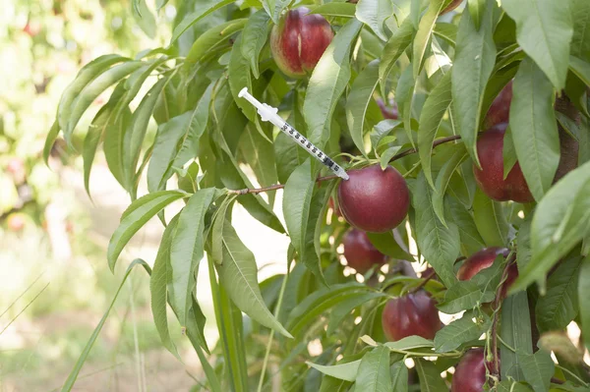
Prompt: Can you tell how far the green leaf at [535, 128] is from the camera (m)? Round it. Digits only.
Response: 0.79

Prompt: Is the thin twig at [333, 176] less than 0.7 m away from where the picture was taken?
Response: no

Prompt: What distance is there between the thin twig at [333, 176] and the syringe at [291, 132] (m)? Round it. Digits only.
Response: 0.06

Prompt: So how far away from us is the syringe in this picture (m)? Round it. Digits only.
Response: 0.99

Prompt: Estimate the true distance between the surface at [493, 149] and the green leaf at [535, 128]. Give it in m. Round it. Digits only.
Response: 0.11

Prompt: Work out how far the surface at [493, 149] is from the camera's viewpoint. Give it in m. Round it. Digits only.
Response: 0.89

